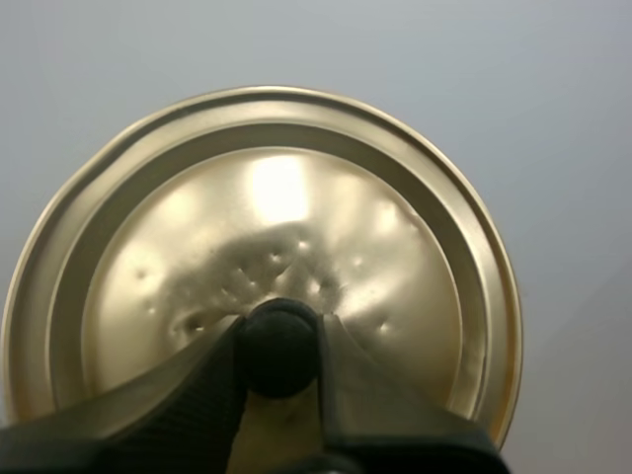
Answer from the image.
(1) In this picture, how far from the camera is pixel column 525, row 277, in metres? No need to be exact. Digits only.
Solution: 0.37
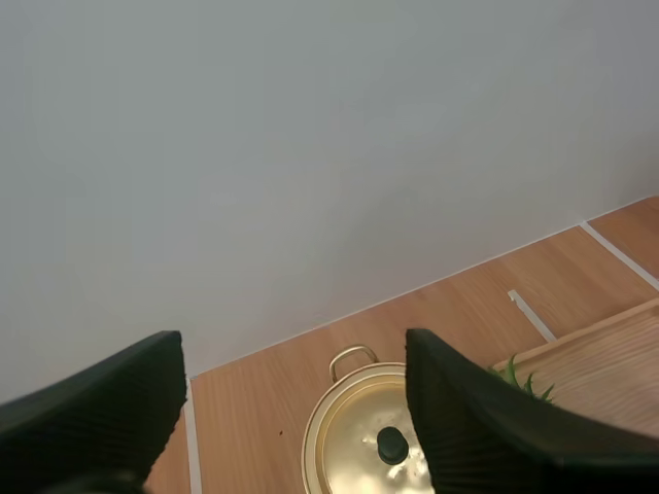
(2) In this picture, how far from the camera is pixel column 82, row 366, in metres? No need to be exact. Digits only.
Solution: 0.45
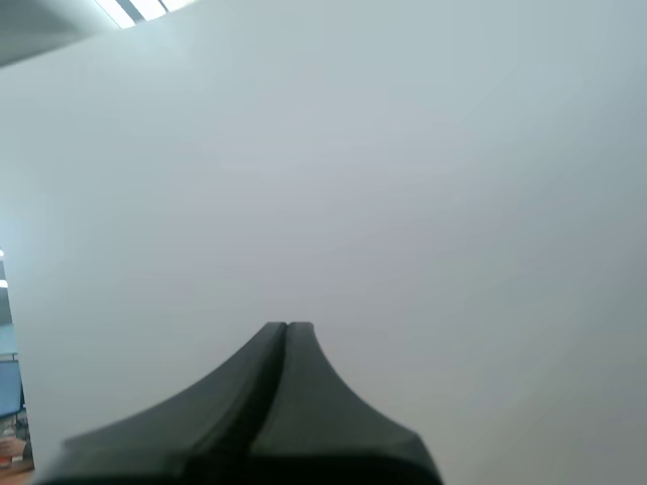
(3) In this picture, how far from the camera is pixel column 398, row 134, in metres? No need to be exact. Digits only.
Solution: 0.48
